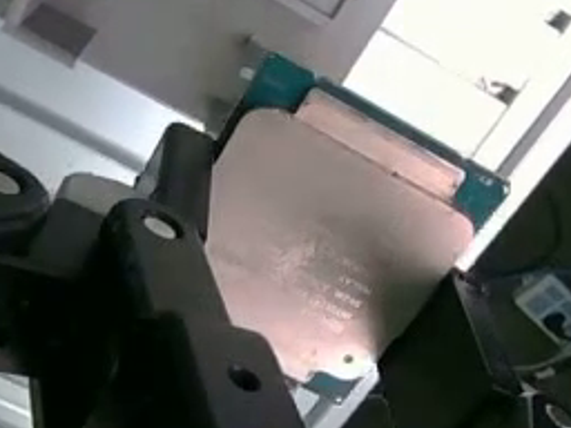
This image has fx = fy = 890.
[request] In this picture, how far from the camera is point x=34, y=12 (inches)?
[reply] 15.0
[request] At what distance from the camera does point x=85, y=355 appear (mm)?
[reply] 100
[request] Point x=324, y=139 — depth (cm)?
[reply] 13.5
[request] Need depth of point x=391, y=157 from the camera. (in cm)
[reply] 13.7
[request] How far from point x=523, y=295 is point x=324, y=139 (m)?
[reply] 1.323
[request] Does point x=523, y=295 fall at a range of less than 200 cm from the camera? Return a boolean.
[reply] true
